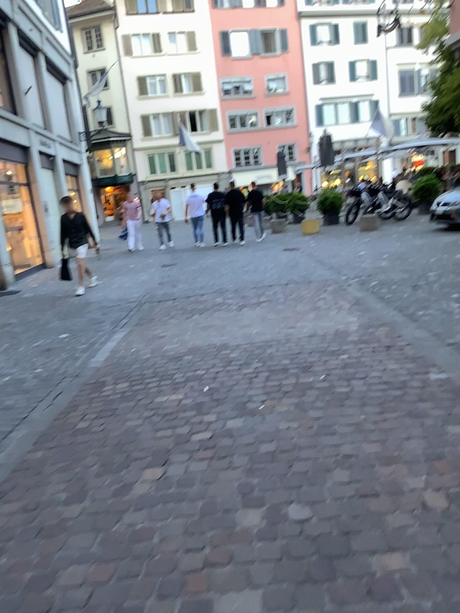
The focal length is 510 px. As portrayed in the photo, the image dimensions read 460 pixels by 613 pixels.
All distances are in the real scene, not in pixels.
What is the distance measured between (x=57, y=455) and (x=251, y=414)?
3.63 ft

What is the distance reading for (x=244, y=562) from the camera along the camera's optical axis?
1736mm

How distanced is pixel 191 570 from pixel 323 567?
445 mm

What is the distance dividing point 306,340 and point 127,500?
2446 mm

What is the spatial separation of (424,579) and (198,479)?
1050 mm

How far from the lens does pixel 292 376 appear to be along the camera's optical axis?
11.6ft

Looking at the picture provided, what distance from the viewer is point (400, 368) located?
347cm

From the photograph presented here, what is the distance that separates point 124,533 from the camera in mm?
1989

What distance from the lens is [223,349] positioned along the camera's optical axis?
4344 mm

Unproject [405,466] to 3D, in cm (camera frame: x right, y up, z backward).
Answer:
(76, -73, -221)

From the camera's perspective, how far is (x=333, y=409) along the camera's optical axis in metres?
2.90

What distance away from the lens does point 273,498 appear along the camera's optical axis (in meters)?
2.09

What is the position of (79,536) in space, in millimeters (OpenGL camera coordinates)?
(-597, -942, -2021)

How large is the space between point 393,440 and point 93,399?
82.5 inches

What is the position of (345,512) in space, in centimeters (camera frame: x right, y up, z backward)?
(44, -81, -194)

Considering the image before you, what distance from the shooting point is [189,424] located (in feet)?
9.65

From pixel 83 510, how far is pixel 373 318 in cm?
342

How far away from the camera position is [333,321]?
4879 millimetres
